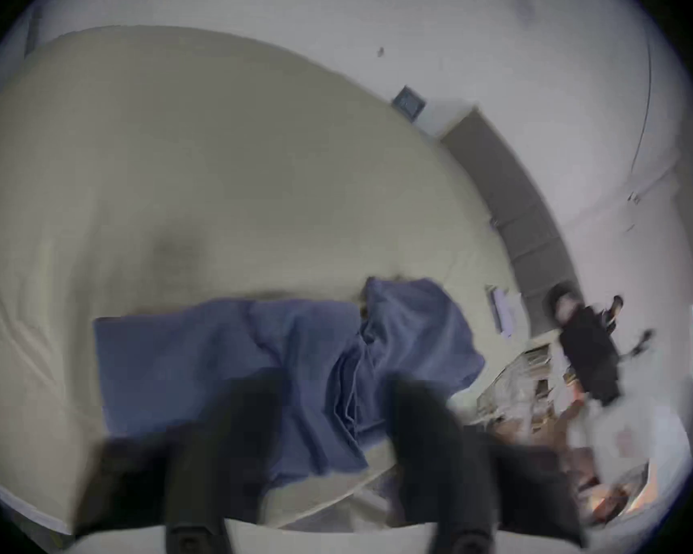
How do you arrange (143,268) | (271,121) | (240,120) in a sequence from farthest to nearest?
(271,121) → (240,120) → (143,268)

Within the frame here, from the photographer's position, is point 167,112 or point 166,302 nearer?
point 166,302

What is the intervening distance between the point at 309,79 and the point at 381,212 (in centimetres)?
44.5

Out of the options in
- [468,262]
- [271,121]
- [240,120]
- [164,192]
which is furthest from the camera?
[468,262]

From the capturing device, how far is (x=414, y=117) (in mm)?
1016

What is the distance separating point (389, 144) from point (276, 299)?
0.515 m

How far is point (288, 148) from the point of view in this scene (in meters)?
0.271

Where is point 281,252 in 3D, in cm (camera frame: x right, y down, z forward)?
(-6.2, -2.4, 21.2)

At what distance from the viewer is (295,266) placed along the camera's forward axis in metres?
0.217

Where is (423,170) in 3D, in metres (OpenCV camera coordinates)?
(0.227, -0.310, 0.598)

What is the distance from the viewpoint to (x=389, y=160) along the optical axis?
46.6 centimetres

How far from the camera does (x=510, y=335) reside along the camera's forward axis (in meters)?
0.616

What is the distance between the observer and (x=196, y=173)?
0.178m

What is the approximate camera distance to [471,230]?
0.651 m

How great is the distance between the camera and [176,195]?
159 millimetres

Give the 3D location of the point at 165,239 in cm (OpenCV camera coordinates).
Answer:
(-14.4, -3.0, 14.4)

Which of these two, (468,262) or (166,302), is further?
(468,262)

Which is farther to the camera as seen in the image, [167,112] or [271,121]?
[271,121]

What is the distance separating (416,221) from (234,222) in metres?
0.338

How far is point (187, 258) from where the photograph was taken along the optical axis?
15.2 cm

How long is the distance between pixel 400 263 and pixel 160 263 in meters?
0.295

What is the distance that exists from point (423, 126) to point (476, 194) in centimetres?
53.7

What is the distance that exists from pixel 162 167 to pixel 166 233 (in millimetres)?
76
